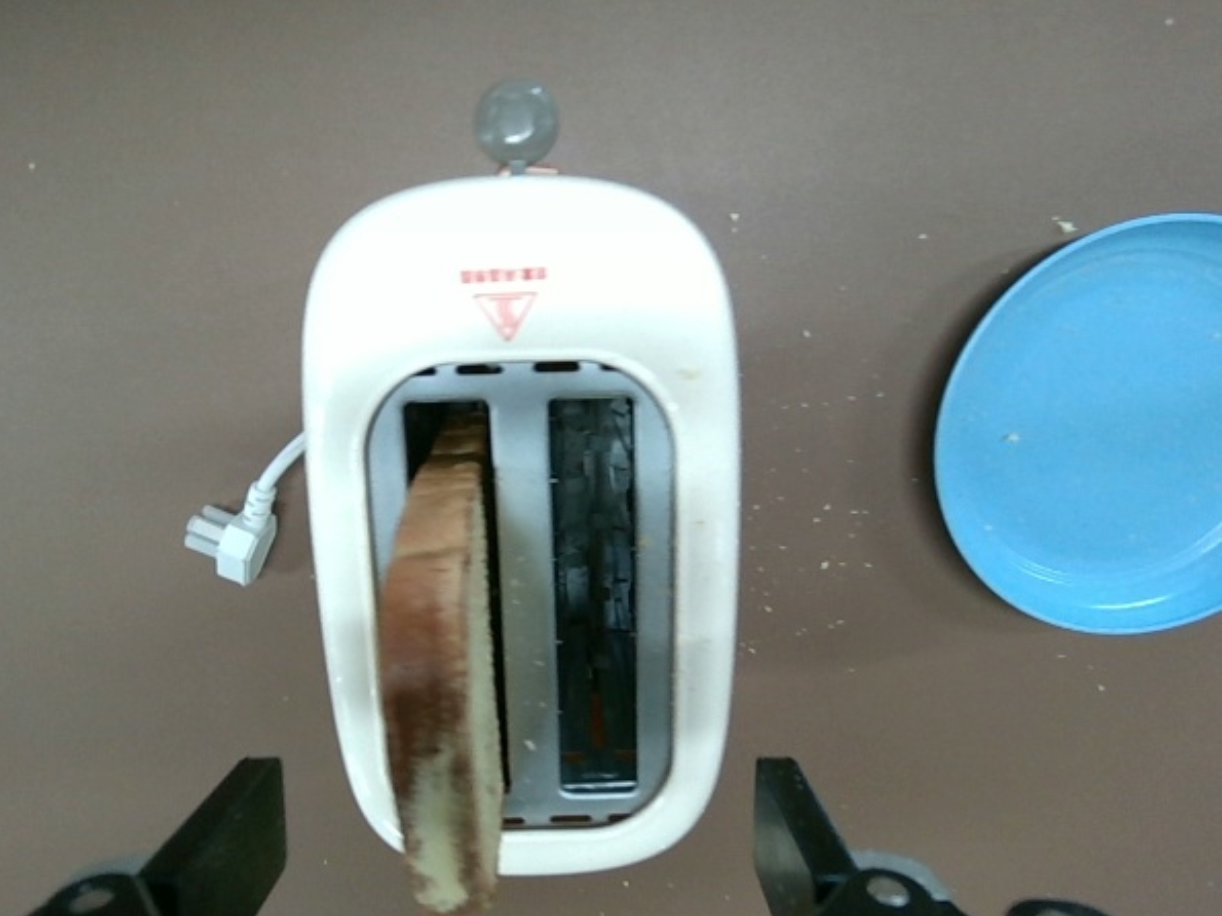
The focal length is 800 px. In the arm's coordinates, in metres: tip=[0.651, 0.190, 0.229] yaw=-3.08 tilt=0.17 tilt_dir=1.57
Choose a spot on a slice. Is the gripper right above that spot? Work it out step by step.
Slice: pixel (434, 619)
Going straight down, the gripper lands at: (540, 610)
Offset right in the image ~ -0.019 m
Offset up in the image ~ 0.029 m
Image right, in the arm's axes = (cos(yaw), sin(yaw)) = (cos(-3.08), sin(-3.08)) = (-0.998, -0.062)
Image up, in the arm's axes = (-sin(yaw), cos(yaw)) = (0.062, -0.998)
Move = offset right * image right + offset up * image up = -0.019 * (-0.998, -0.062) + 0.029 * (0.062, -0.998) = (0.021, -0.028) m
Target = tip + move = (0.651, 0.190) + (0.021, -0.028) = (0.672, 0.162) m
Length of the move = sqrt(0.021**2 + (-0.028)**2) = 0.035 m
Lined up (within 0.02 m)? 0.035 >= 0.02, so no
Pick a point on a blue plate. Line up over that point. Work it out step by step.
Blue plate: pixel (1079, 438)
Going straight down, the gripper lands at: (540, 610)
Offset right in the image ~ 0.255 m
Offset up in the image ~ 0.017 m
Image right, in the arm's axes = (cos(yaw), sin(yaw)) = (cos(-3.08), sin(-3.08)) = (-0.998, -0.062)
Image up, in the arm's axes = (-sin(yaw), cos(yaw)) = (0.062, -0.998)
Move = offset right * image right + offset up * image up = 0.255 * (-0.998, -0.062) + 0.017 * (0.062, -0.998) = (-0.253, -0.033) m
Target = tip + move = (0.651, 0.190) + (-0.253, -0.033) = (0.398, 0.157) m
Length of the move = sqrt((-0.253)**2 + (-0.033)**2) = 0.255 m
Lined up already (within 0.02 m)? 0.255 >= 0.02, so no
